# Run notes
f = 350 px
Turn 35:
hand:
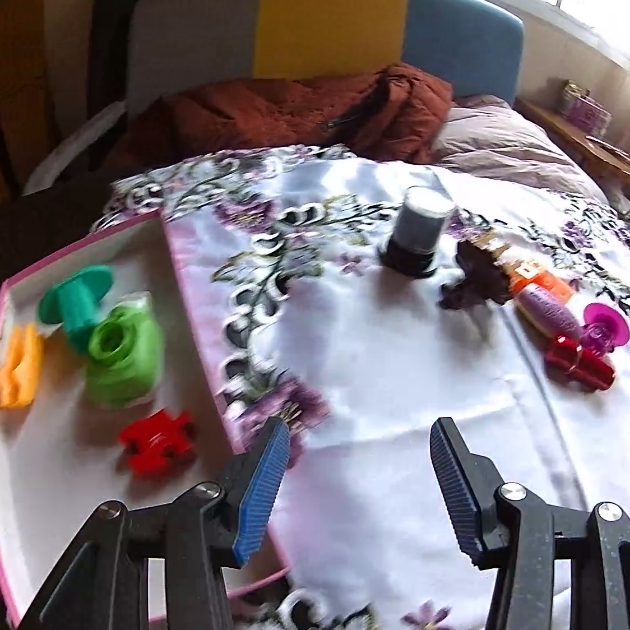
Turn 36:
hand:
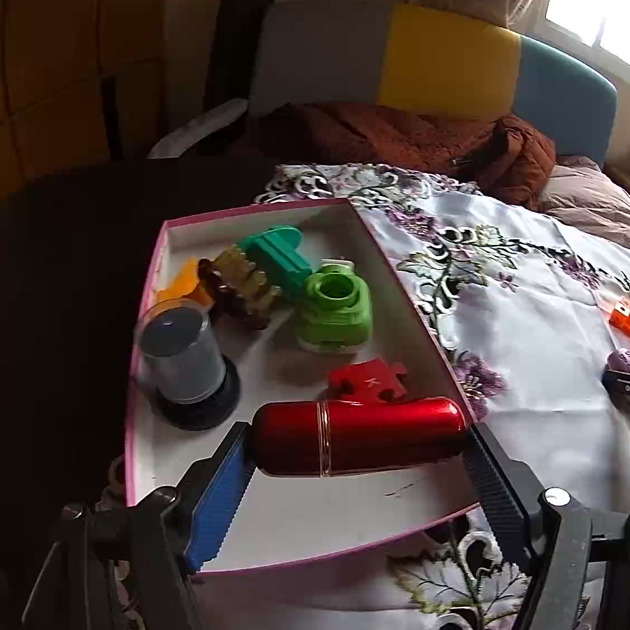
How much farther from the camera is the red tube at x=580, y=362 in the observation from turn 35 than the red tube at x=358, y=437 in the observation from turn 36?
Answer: 139 millimetres.
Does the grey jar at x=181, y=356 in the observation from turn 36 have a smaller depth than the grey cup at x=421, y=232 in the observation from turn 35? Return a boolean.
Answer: True
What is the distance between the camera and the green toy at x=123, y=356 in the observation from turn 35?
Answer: About 165 millimetres.
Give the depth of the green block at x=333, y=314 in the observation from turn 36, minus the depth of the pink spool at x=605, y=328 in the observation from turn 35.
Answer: -42 millimetres.
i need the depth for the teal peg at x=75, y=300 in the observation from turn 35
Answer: About 183 millimetres.
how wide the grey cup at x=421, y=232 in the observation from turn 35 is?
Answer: About 39 millimetres.
